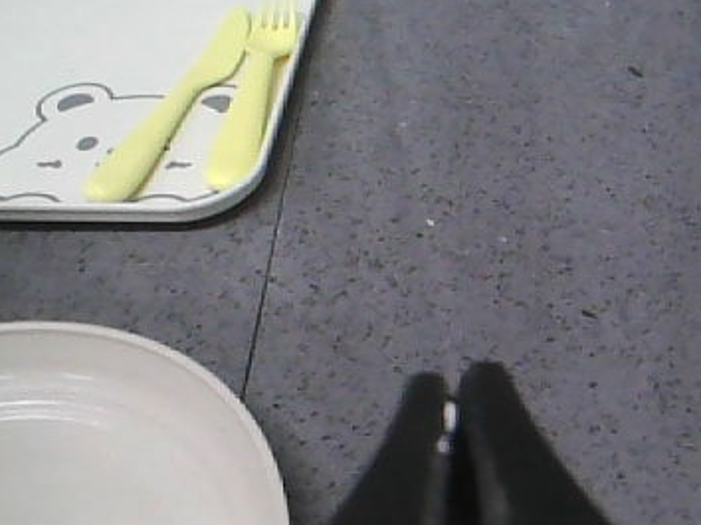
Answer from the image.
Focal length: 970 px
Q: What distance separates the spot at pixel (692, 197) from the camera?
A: The spot at pixel (692, 197) sits about 15.9 in away.
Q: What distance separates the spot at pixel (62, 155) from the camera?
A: The spot at pixel (62, 155) sits about 17.9 in away.
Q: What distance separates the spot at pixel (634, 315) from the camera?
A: The spot at pixel (634, 315) sits about 14.1 in away.
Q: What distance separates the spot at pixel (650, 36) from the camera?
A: The spot at pixel (650, 36) sits about 19.9 in away.
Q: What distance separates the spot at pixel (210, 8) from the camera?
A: The spot at pixel (210, 8) sits about 21.7 in away.
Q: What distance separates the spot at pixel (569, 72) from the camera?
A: The spot at pixel (569, 72) sits about 19.0 in away.
